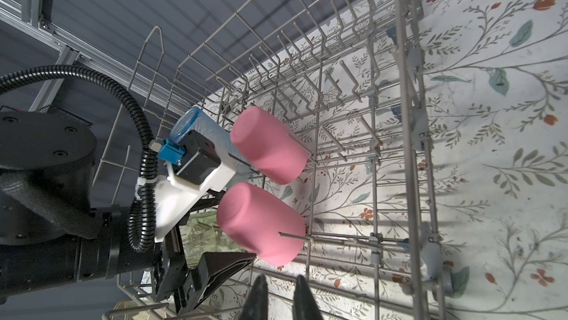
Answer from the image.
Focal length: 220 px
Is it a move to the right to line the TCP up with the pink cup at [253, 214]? no
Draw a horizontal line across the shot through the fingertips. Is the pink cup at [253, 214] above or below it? above
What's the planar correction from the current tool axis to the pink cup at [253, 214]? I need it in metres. 0.027 to the left and 0.072 down
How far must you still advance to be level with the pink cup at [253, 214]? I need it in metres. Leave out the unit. 0.132
